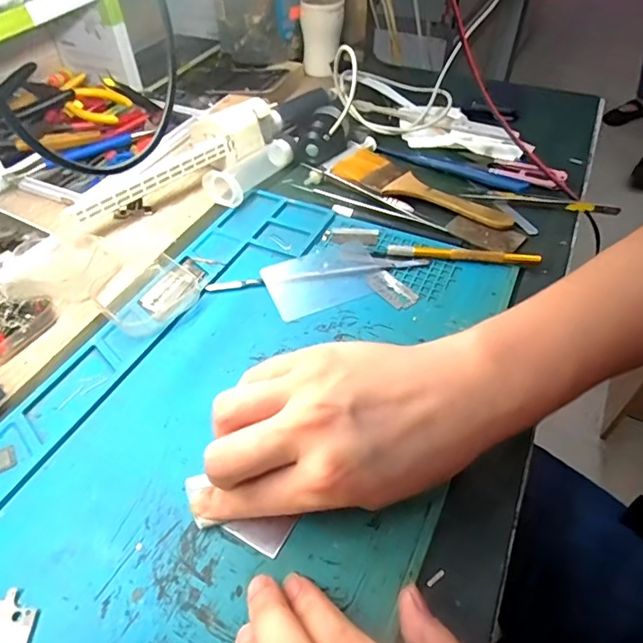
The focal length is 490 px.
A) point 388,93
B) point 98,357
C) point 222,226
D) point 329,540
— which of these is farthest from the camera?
point 388,93

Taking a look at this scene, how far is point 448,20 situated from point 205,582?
1223 millimetres

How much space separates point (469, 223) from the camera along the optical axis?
1.364ft

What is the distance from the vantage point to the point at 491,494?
0.866 ft

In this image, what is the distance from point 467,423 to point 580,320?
7.3 centimetres

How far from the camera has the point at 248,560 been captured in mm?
242

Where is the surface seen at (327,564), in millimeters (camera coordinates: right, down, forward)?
(3, 119, 240)

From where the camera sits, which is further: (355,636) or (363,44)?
(363,44)

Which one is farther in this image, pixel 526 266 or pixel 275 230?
pixel 275 230

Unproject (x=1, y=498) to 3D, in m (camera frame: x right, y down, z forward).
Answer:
(-0.170, 0.094, 0.263)

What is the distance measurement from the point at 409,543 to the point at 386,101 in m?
0.49

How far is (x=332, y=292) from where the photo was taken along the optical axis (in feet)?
1.20

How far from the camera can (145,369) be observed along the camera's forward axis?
322 millimetres

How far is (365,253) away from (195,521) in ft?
0.76

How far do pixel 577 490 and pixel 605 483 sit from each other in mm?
737

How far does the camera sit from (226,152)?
1.512ft

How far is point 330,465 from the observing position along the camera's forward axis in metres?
0.20

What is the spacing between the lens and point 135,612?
228 mm

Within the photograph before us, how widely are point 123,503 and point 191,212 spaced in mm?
265

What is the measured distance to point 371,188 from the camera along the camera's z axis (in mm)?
437

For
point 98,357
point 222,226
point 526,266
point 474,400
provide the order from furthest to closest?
point 222,226
point 526,266
point 98,357
point 474,400

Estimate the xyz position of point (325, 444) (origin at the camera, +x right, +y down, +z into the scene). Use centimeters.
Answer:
(0.2, 5.2, 20.7)

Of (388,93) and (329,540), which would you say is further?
(388,93)
